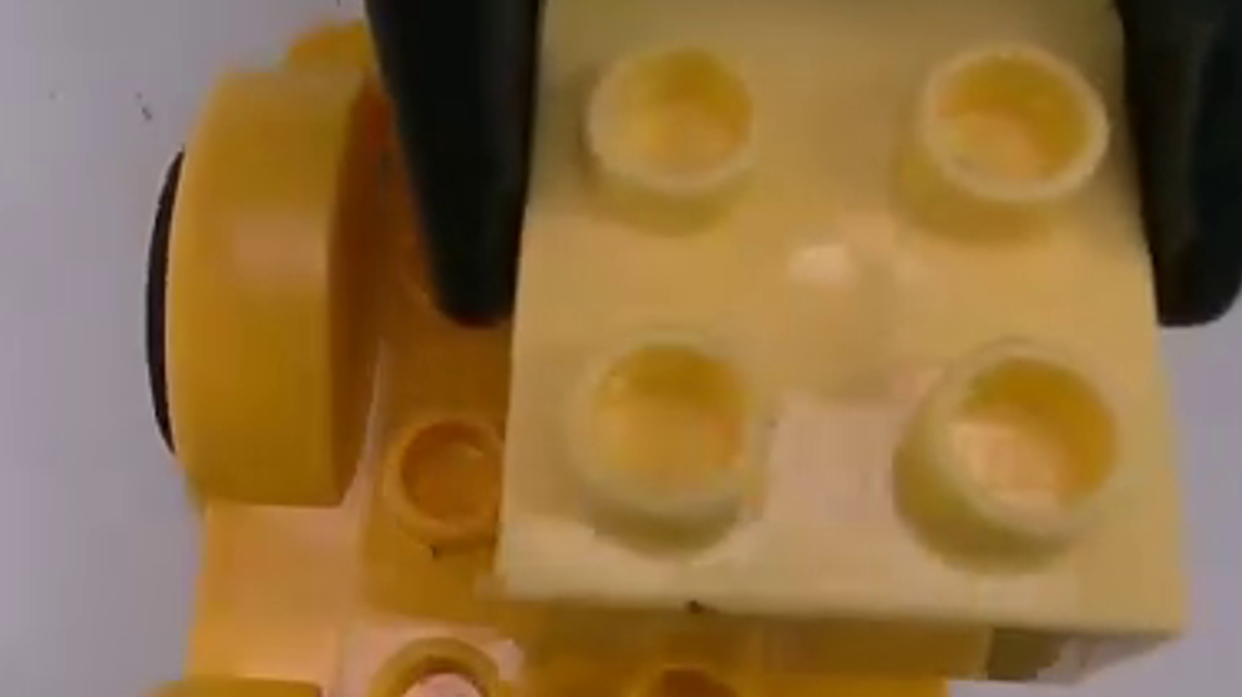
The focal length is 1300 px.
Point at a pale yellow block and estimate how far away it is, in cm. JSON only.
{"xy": [840, 272], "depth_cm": 6.6}
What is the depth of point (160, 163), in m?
0.13
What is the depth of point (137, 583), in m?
0.11
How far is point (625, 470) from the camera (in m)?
0.06
